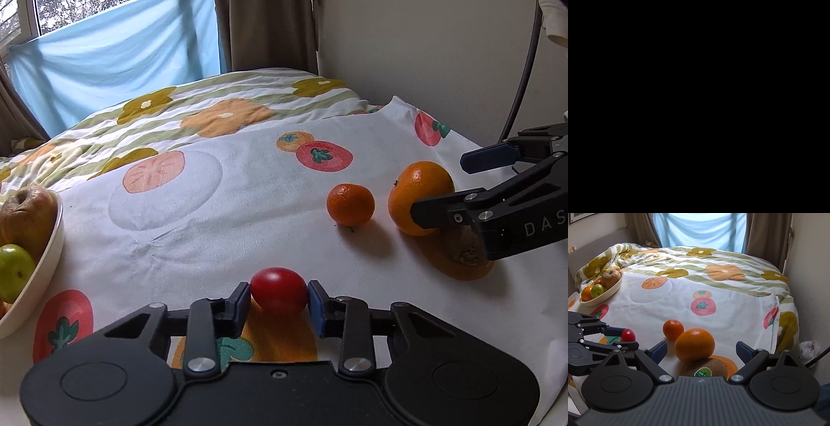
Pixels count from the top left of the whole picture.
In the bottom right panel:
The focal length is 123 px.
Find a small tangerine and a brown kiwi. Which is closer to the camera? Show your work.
Small tangerine: at (673, 329), depth ~ 19.9 cm
Brown kiwi: at (704, 368), depth ~ 13.8 cm
Depths: 13.8 < 19.9
Closer to the camera: brown kiwi
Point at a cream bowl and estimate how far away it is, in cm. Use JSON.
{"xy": [608, 291], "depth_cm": 28.6}
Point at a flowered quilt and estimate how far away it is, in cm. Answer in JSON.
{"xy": [715, 262], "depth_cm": 92.7}
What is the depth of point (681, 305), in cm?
28.2
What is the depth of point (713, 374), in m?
0.133
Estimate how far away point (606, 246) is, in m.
1.014
